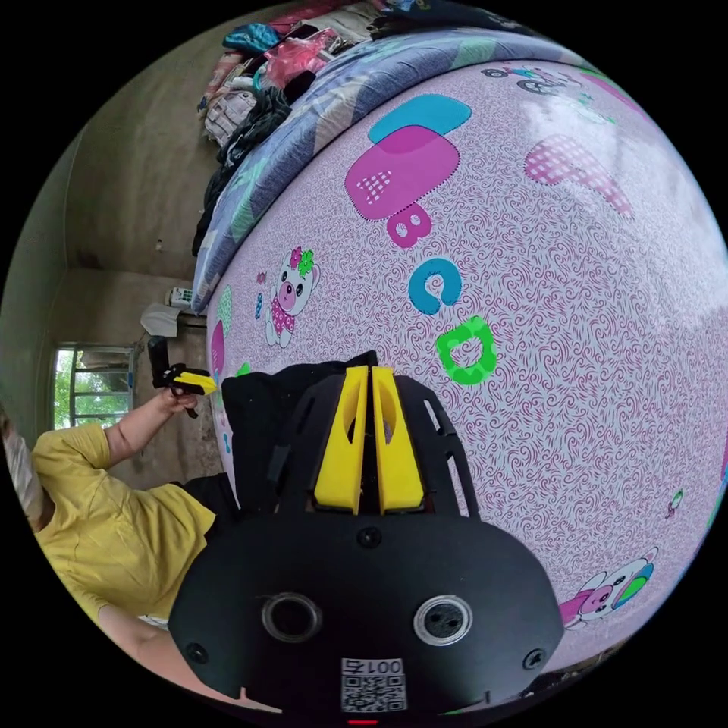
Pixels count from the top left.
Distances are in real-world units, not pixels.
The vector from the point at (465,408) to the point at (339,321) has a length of 134 mm.
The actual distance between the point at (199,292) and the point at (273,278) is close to 374 mm.
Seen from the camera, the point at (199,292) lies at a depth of 459 mm.
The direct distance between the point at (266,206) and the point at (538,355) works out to 461 mm.
